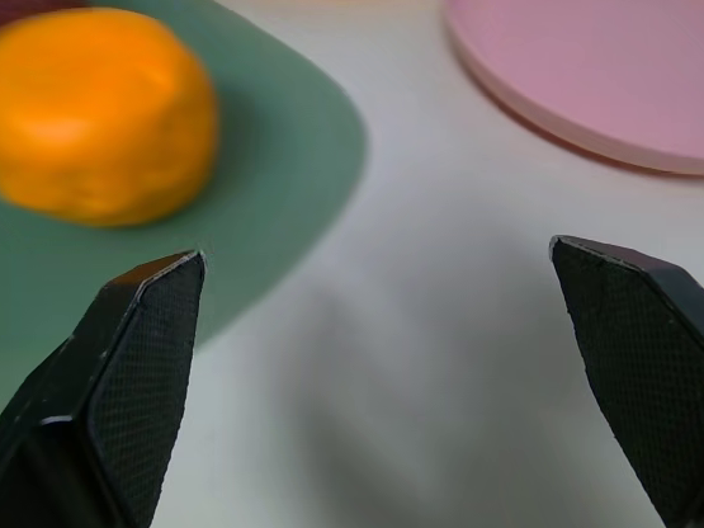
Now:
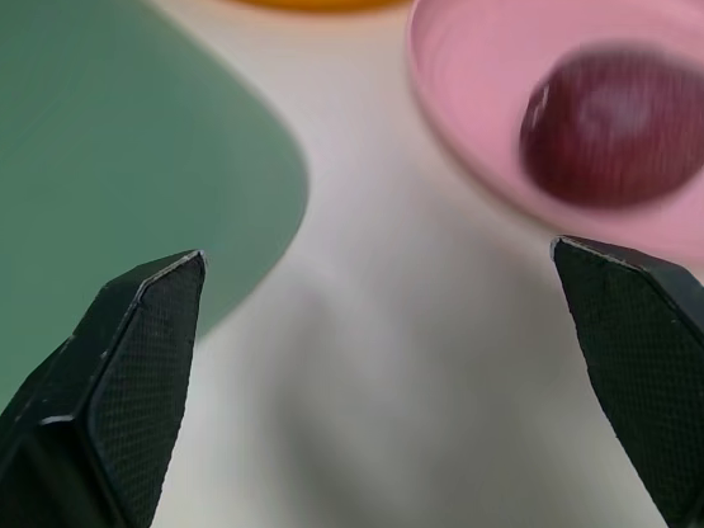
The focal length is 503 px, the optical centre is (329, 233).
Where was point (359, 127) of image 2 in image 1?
[406, 80]
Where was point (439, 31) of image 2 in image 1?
out of view
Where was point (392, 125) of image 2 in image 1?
[435, 76]
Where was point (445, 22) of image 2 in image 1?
out of view
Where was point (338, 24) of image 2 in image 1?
out of view
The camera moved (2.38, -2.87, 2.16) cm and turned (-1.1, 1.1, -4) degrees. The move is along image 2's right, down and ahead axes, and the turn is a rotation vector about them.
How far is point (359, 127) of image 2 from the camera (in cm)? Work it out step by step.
Match in image 1: (406, 80)
Lens distortion: small
With the camera's turn undone = (406, 80) rotated by (1.1, -1.1, 4) degrees = (407, 75)
Disparity in y = 75 − 127 = -52 px
Pixels from centre = 75 − 233 = -158 px
Depth = (focal length × move down − pixels from centre × move ahead) / disparity = (503 × (-2.87) − (-158) × 2.16) / (-52) = (-1443.61 − (-341.28)) / (-52) = -1102.33 / (-52) = 21.2 cm
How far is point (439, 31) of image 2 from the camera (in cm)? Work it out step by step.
Match in image 1: out of view, so can't triangulate
Depth by eye ≈ 23.9 cm
